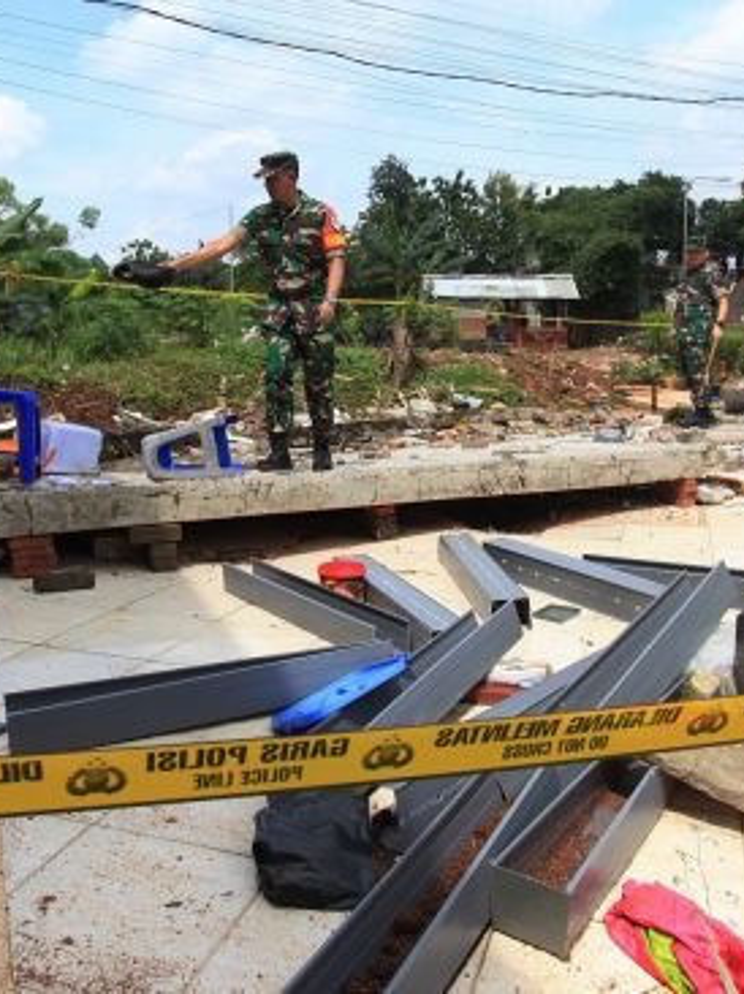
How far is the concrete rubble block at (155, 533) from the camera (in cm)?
552.7
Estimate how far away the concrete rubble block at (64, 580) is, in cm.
511.7
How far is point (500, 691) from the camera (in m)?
3.877
